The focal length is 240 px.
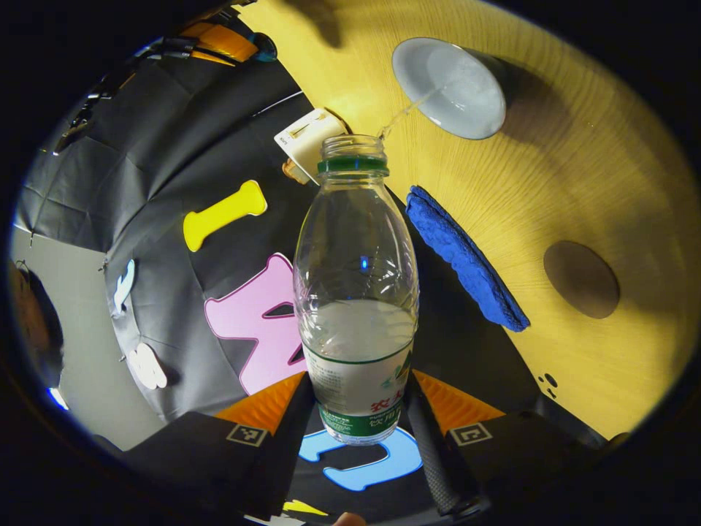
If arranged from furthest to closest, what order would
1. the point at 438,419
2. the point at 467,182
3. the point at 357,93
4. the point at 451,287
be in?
the point at 451,287, the point at 357,93, the point at 467,182, the point at 438,419

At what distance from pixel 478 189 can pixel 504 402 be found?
1.739 feet

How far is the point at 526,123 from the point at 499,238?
0.187 metres

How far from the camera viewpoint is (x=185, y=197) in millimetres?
581

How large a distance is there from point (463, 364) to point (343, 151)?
508 mm

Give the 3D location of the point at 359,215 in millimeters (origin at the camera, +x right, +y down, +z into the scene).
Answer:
(4, -21, 90)

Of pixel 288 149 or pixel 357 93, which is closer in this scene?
pixel 357 93

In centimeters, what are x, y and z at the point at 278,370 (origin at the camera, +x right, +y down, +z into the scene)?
(-16.3, 27.2, 45.5)

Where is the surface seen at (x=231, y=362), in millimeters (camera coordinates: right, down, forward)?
(-302, 282, 486)

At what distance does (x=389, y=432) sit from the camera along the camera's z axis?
11.6 cm

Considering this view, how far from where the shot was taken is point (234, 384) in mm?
471

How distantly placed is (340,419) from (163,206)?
82.9cm

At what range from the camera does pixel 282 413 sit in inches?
3.24

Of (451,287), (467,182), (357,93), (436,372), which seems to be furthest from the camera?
(451,287)

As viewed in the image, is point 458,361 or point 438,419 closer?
point 438,419

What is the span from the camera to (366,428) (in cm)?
10.5

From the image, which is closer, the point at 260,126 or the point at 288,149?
the point at 288,149

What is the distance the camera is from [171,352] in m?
0.546

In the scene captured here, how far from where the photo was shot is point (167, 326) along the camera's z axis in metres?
0.566

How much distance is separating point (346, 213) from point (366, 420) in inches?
4.85

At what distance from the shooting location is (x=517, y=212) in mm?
189

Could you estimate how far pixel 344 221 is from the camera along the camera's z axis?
0.294ft

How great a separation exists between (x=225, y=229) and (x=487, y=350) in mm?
753
